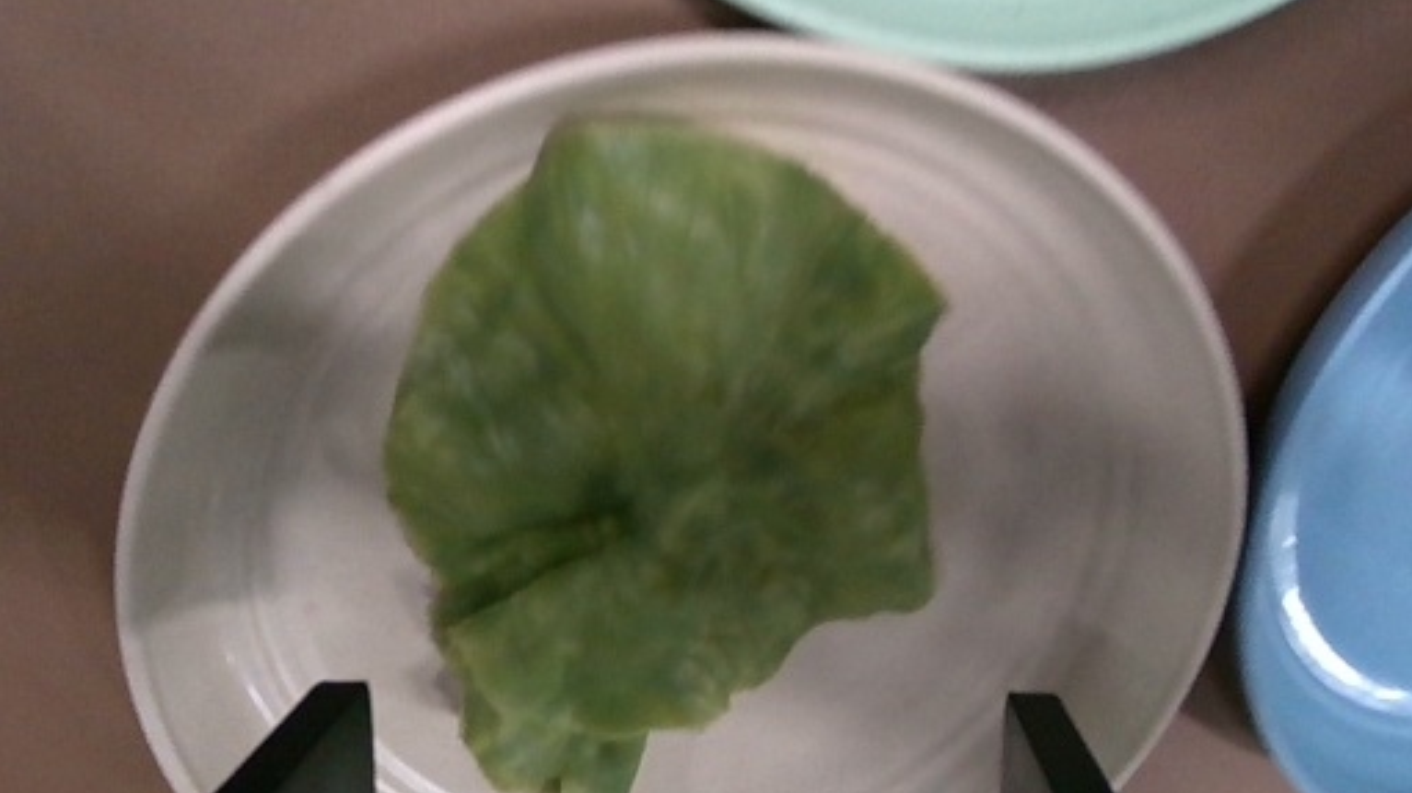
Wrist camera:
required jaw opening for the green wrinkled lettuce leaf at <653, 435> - 0.102 m.
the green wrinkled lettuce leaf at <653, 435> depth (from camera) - 0.166 m.
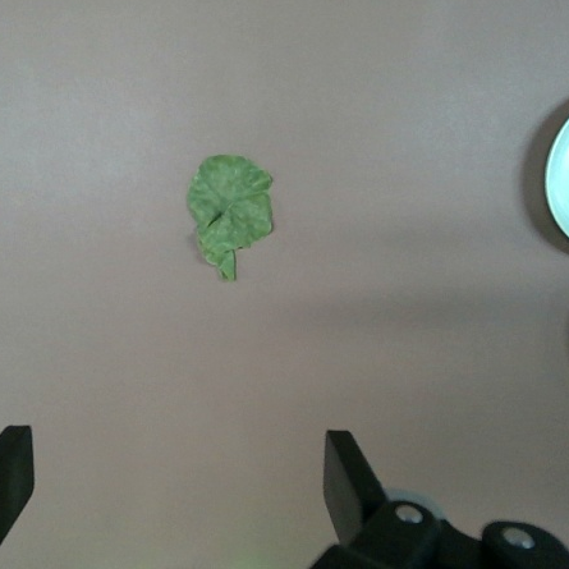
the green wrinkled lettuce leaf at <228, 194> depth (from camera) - 0.583 m.
